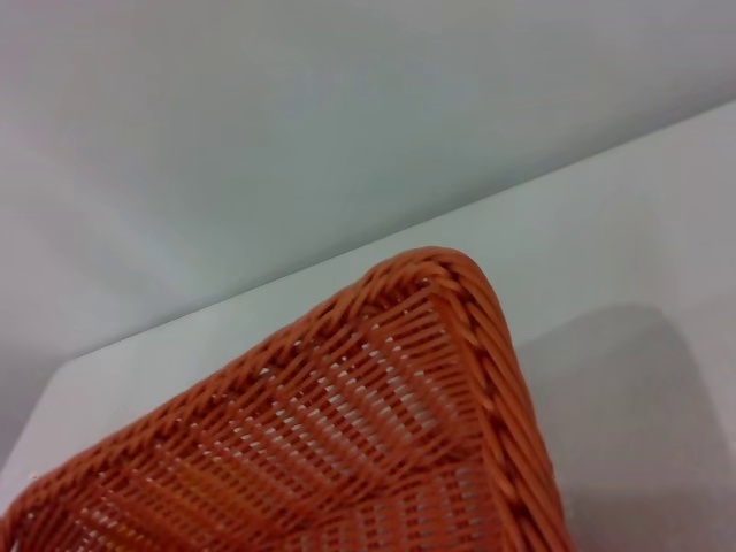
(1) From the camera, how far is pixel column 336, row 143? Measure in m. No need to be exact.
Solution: Roughly 0.47 m from the viewpoint.
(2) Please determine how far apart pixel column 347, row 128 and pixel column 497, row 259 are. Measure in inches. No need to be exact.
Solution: About 5 in.
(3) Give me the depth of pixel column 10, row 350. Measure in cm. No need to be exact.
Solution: Roughly 76 cm from the viewpoint.
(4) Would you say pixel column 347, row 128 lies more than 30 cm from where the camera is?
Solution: yes
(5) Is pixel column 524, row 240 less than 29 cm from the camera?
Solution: no
